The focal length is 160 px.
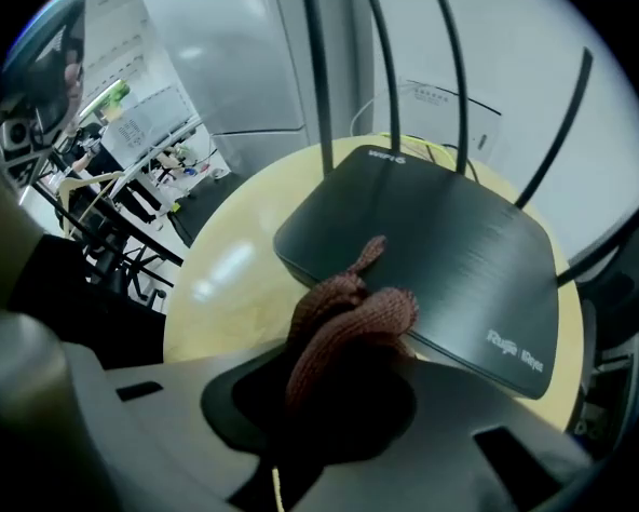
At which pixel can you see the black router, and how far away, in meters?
[440, 243], 0.098 meters

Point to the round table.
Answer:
[219, 283]

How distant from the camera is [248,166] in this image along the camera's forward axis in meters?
0.59

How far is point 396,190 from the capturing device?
0.406 feet

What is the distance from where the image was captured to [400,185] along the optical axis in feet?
0.41

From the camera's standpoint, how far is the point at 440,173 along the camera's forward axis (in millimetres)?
129

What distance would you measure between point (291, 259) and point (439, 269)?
96mm

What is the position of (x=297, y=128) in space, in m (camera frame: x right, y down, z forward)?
(-0.059, -0.358, 0.383)

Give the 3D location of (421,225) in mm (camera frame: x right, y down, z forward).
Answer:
(74, -22, 106)

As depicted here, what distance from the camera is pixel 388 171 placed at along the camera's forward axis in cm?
13.7

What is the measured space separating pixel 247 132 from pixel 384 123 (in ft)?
1.60

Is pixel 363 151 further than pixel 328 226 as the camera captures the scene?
Yes

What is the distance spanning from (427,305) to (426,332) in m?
0.03

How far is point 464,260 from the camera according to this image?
0.293 ft

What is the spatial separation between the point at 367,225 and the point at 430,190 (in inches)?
2.81

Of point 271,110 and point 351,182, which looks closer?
point 351,182

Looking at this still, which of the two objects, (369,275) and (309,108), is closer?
(369,275)

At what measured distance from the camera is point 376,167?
0.14 meters

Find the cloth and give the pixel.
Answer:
(345,315)

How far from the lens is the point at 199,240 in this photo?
17.9cm
